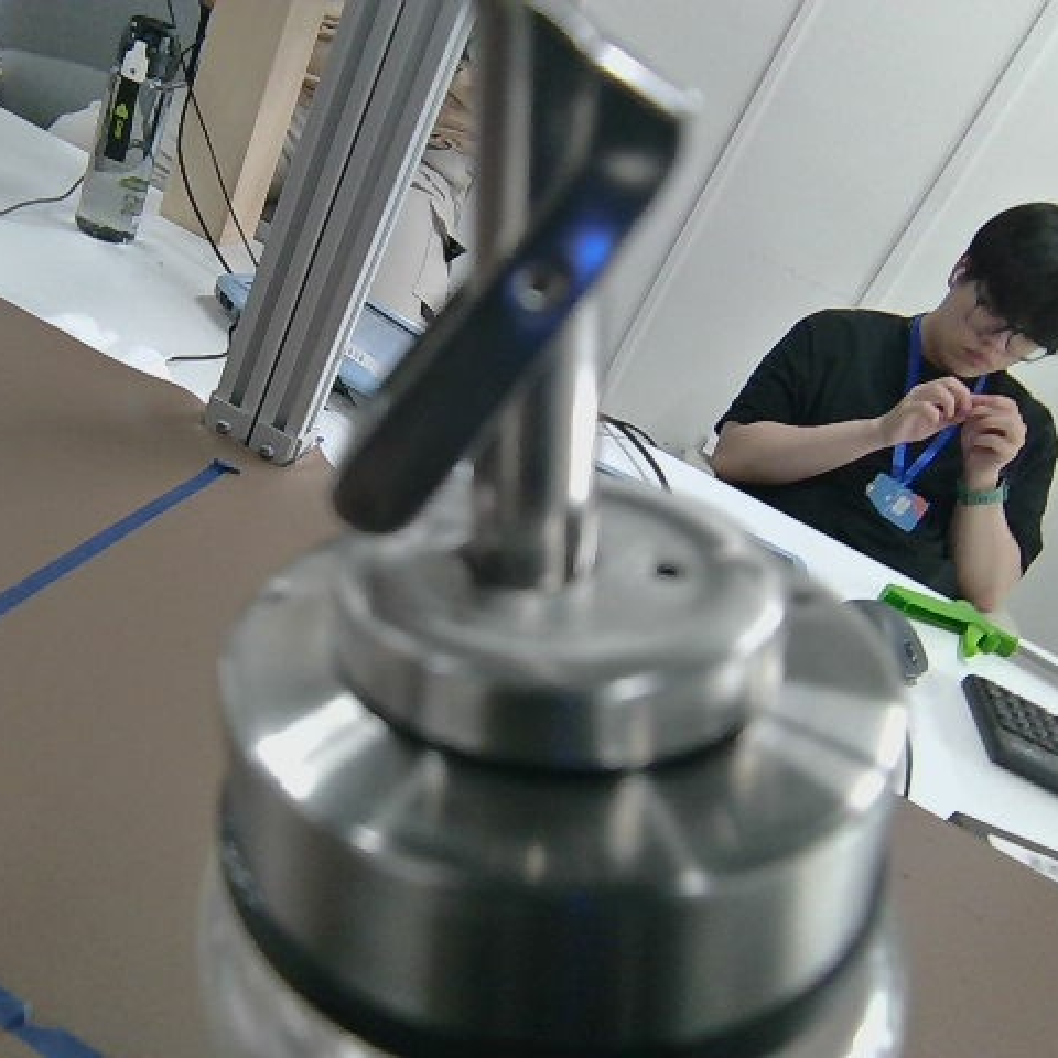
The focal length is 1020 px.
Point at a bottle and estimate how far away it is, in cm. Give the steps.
Location: (148, 60)
Endpoints: (100, 121), (158, 136)
Size in pixels = sqrt((158 - 100)**2 + (136 - 121)**2) = 60 px
True size ~ 6.1 cm
Distance = focal length * true size / size in pixels = 1020 * 6.1 / 60 = 103.7 cm
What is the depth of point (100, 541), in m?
0.518
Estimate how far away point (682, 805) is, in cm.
12.0
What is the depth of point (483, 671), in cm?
12.1
